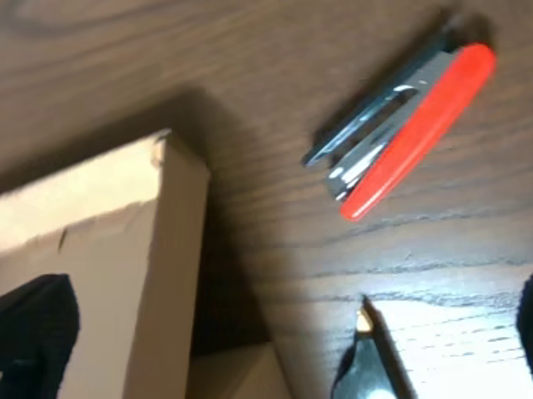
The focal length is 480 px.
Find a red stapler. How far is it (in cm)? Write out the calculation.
Pixel: (428, 91)
Edge pixels: (328, 188), (486, 44)
Size in the image = √((486 − 328)² + (188 − 44)²) = 214 px
Real size ≈ 9.9 cm
Distance from the camera = focal length × real size / size in the image = 480 × 9.9 / 214 = 22.2 cm
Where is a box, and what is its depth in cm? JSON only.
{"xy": [99, 225], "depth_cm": 29.5}
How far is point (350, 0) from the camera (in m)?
0.244
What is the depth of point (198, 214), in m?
0.250
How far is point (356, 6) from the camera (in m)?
0.243
